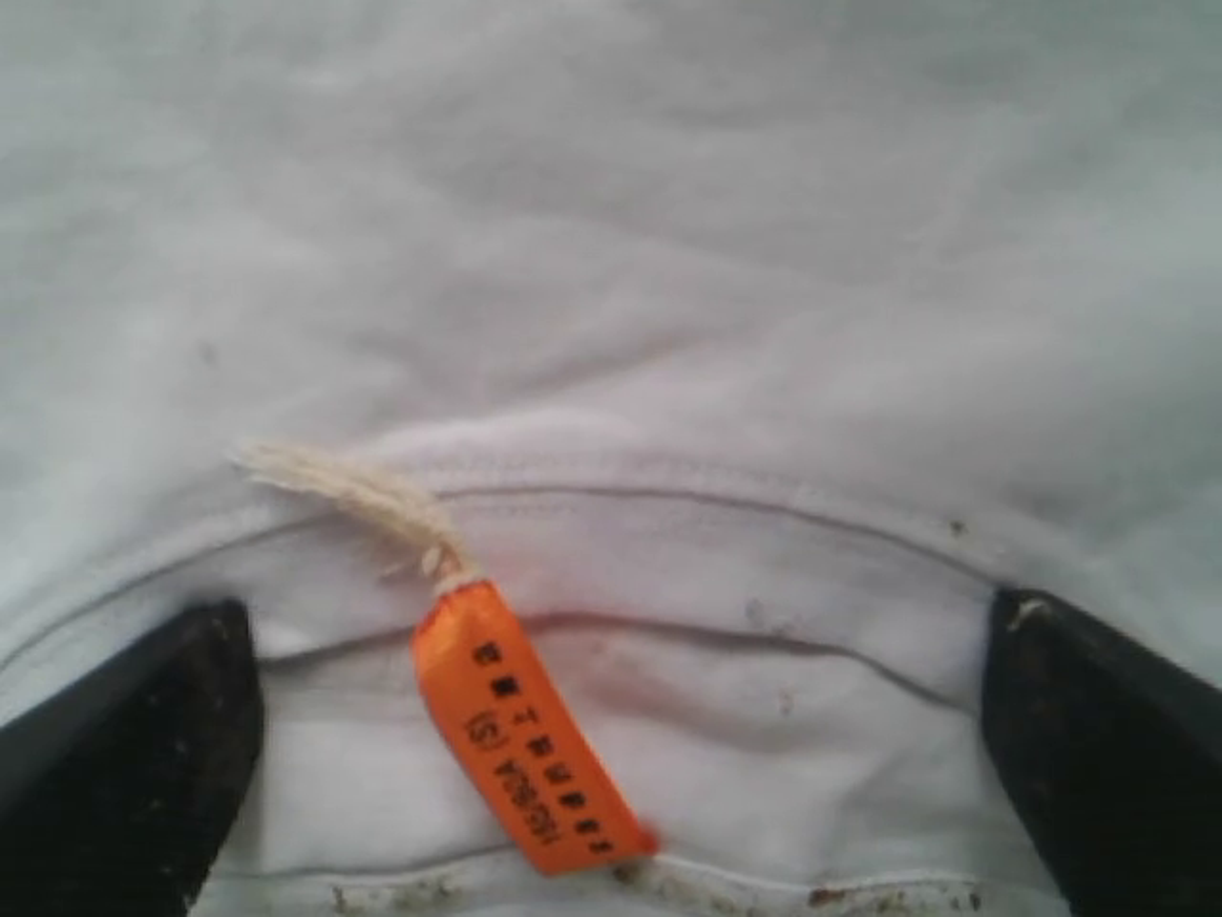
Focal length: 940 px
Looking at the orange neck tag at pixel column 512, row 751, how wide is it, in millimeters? 13 mm.
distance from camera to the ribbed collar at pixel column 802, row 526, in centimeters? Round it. 12 cm.
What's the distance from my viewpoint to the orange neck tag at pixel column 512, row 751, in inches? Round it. 4 in.
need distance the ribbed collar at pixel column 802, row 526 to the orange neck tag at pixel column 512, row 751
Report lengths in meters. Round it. 0.04 m.
